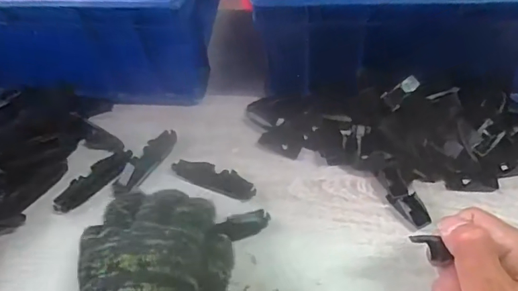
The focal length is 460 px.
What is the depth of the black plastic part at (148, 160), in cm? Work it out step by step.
Opposite edges: (176, 133), (126, 185)
Physical size ≈ 6.8 cm
Apparent size = √((176 − 126)² + (185 − 133)²) = 72 px
Depth = focal length × physical size ÷ apparent size = 460 × 6.8 ÷ 72 = 43.4 cm
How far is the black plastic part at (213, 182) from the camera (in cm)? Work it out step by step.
Opposite edges: (172, 163), (256, 193)
Physical size ≈ 8.0 cm
Apparent size = √((256 − 172)² + (193 − 163)²) = 89 px
Depth = focal length × physical size ÷ apparent size = 460 × 8.0 ÷ 89 = 41.3 cm
